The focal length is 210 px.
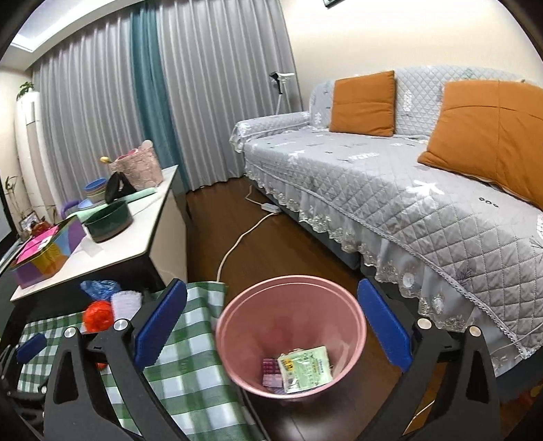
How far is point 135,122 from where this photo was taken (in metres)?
1.60

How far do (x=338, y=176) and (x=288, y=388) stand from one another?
583 millimetres

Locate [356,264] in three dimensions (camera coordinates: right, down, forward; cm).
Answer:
(29.5, 15.3, 67.9)

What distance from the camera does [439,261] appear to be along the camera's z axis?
1.055 ft

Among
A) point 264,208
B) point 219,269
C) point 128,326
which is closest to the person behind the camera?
point 128,326

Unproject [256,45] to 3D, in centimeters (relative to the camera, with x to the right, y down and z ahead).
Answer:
(-15.7, -189.1, 170.3)

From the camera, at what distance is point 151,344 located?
6.3 centimetres

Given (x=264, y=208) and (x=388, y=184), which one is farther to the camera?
(x=264, y=208)

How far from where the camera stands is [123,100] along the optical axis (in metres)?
1.45

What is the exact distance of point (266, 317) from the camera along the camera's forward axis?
42.5 centimetres

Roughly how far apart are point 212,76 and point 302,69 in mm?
937

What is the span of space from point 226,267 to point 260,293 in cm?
54.3

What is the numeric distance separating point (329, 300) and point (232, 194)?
60.05 inches

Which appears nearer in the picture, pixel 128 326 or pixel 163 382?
pixel 128 326

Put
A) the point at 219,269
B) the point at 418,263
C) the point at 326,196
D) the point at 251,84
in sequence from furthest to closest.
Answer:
the point at 251,84, the point at 219,269, the point at 326,196, the point at 418,263

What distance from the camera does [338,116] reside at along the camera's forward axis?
47.82 inches

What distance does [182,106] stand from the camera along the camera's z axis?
1.75m

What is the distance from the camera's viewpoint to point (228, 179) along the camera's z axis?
2.25 m

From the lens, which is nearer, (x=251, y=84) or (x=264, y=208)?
(x=264, y=208)

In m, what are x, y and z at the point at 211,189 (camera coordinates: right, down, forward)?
(-0.613, -0.319, 2.076)

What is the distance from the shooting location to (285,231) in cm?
111.4

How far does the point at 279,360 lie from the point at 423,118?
1172 millimetres

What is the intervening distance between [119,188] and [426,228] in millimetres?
945
